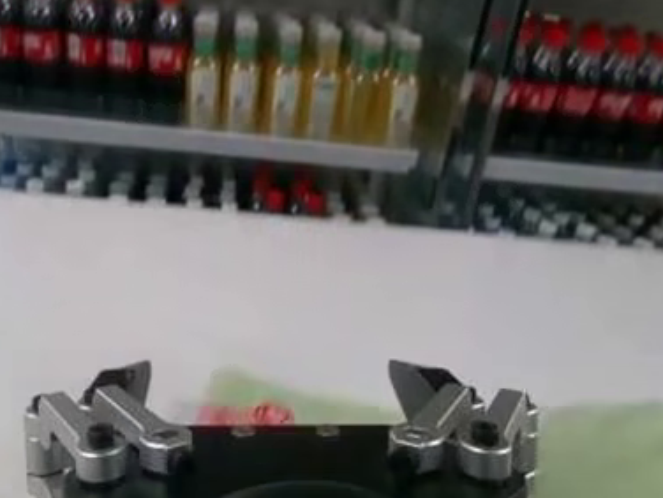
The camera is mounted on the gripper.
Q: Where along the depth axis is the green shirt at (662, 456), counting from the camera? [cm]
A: It's 35.6 cm away.
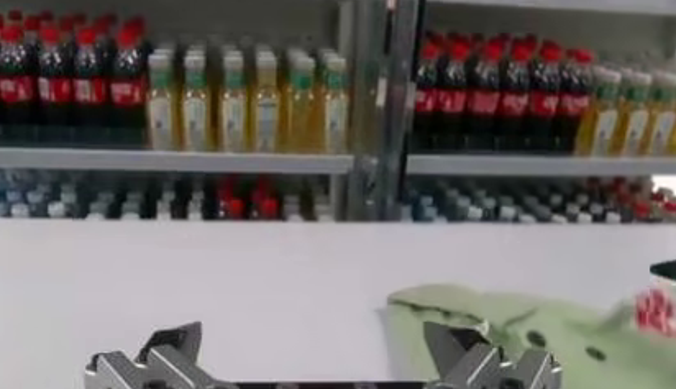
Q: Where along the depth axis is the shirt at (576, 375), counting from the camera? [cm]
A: It's 40.1 cm away.
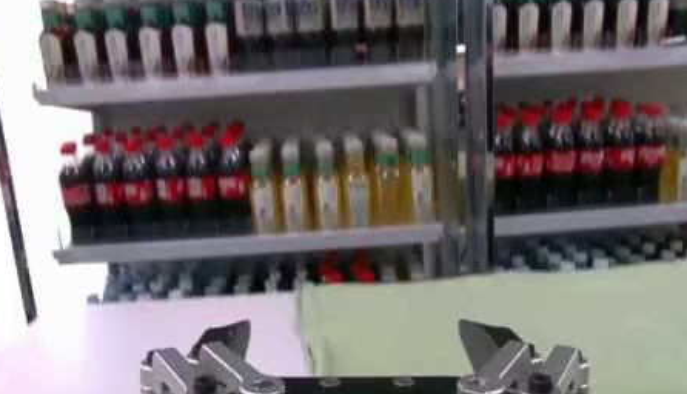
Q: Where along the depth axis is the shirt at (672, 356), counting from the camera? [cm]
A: It's 45.3 cm away.
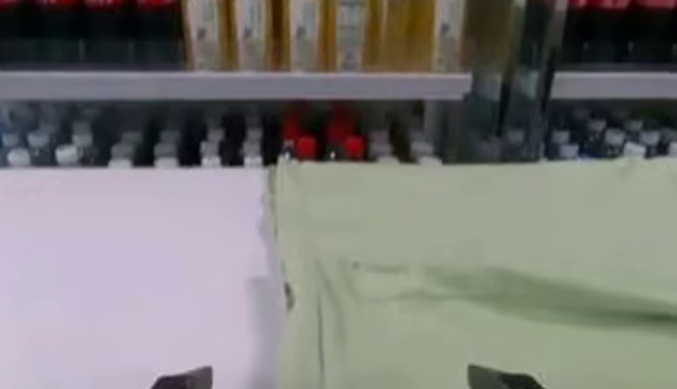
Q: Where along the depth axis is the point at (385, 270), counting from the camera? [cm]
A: It's 33.6 cm away.
